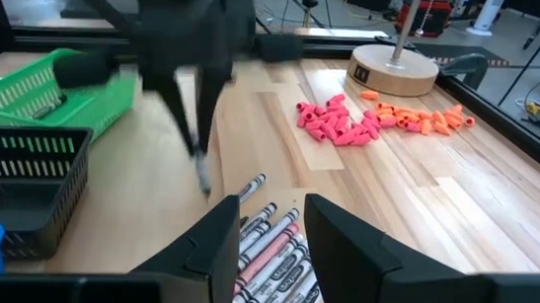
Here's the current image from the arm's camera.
Measured from the gripper's fingertips, the closer of the green tray at (3, 104) and the pink crayon at (249, 272) is the pink crayon.
The pink crayon at (249, 272) is the target; the vertical direction the grey crayon at (255, 184) needs to travel in the image is down.
The horizontal direction the grey crayon at (255, 184) must move in the image to reach the green tray at (3, 104) is left.
